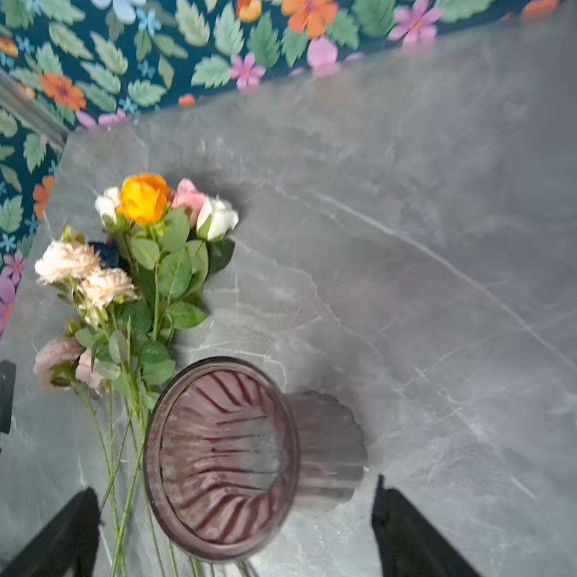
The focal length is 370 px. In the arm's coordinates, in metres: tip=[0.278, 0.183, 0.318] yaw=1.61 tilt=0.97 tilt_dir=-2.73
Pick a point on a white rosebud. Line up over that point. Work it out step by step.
White rosebud: at (219, 217)
Going straight down, the gripper lands at: (386, 479)
Offset right in the image ≈ -0.149 m
Offset up in the image ≈ 0.290 m
Image right, in the arm's axes = (cos(yaw), sin(yaw)) = (cos(1.61), sin(1.61)) = (-0.039, 0.999)
Image up, in the arm's axes = (-sin(yaw), cos(yaw)) = (-0.999, -0.039)
Move = offset right × image right + offset up × image up = -0.149 × (-0.039, 0.999) + 0.290 × (-0.999, -0.039) = (-0.284, -0.160) m
New position = tip + move = (0.278, 0.183) + (-0.284, -0.160) = (-0.006, 0.023) m
Distance to move = √((-0.284)² + (-0.160)²) = 0.326 m
Lined up already (within 0.02 m)? 0.326 ≥ 0.02, so no
